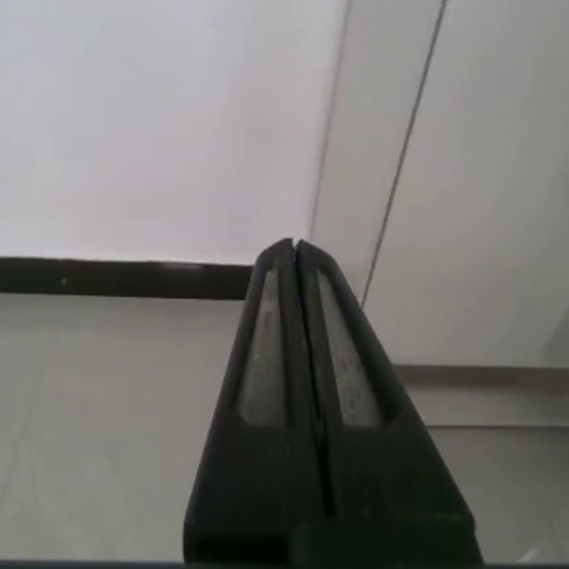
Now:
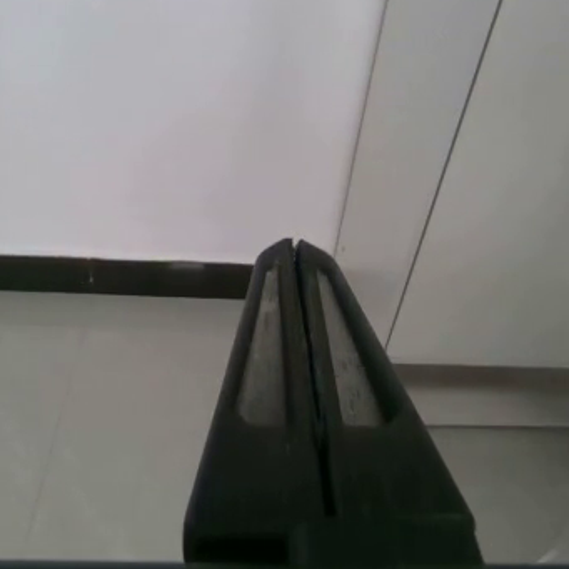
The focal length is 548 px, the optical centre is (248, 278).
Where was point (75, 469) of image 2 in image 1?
[41, 472]
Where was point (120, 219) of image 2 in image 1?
[90, 219]
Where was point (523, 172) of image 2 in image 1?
[480, 169]
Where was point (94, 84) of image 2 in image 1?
[58, 83]
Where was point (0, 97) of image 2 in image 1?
out of view
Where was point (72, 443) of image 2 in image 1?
[38, 445]
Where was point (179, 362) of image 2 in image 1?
[150, 364]
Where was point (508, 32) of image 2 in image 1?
[456, 27]
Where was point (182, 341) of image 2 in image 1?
[154, 342]
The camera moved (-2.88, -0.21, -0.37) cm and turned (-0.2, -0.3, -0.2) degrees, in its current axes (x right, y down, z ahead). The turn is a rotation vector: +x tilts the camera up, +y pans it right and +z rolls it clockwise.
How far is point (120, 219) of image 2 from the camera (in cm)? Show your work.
Match in image 1: (90, 219)
Lens distortion: small
Corrected for the turn = (90, 219) rotated by (0.2, 0.3, 0.2) degrees = (93, 217)
Disparity in x = 93 - 120 = -27 px
Pixels from centre = 93 - 248 = -155 px
Depth = (focal length * move right - pixels from centre * move ahead) / disparity = (548 * (-2.88) - (-155) * (-0.37)) / (-27) = (-1578.24 - 57.35) / (-27) = -1635.59 / (-27) = 60.6 cm
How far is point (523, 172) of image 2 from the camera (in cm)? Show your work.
Match in image 1: (480, 169)
Lens distortion: small
Corrected for the turn = (480, 169) rotated by (0.2, 0.3, 0.2) degrees = (484, 168)
Disparity in x = 484 - 523 = -39 px
Pixels from centre = 484 - 248 = 236 px
Depth = (focal length * move right - pixels from centre * move ahead) / disparity = (548 * (-2.88) - 236 * (-0.37)) / (-39) = (-1578.24 - (-87.32)) / (-39) = -1490.92 / (-39) = 38.2 cm
